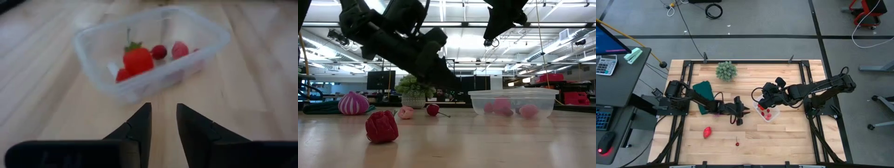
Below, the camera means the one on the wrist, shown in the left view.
Tell me whether the red strawberry at pixel (138, 60) is left or right of the end effector. Left
What is the distance between the camera and the red strawberry at pixel (138, 60)? Roughly 18.7 centimeters
Which way in the onboard image, up or down, gets the tool pointing at the red strawberry at pixel (138, 60)? Up
